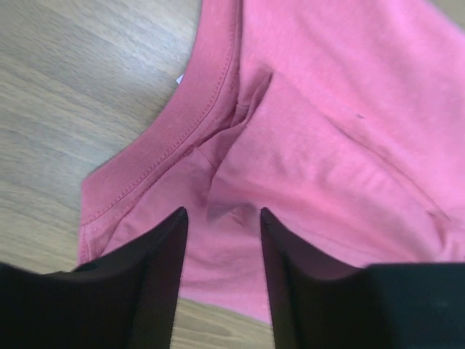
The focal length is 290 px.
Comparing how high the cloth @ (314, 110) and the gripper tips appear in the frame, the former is higher.
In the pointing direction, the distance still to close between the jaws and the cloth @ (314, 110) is 2.2 in.
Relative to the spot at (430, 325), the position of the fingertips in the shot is higher.
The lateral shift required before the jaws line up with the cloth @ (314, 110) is 2.1 in to the right.
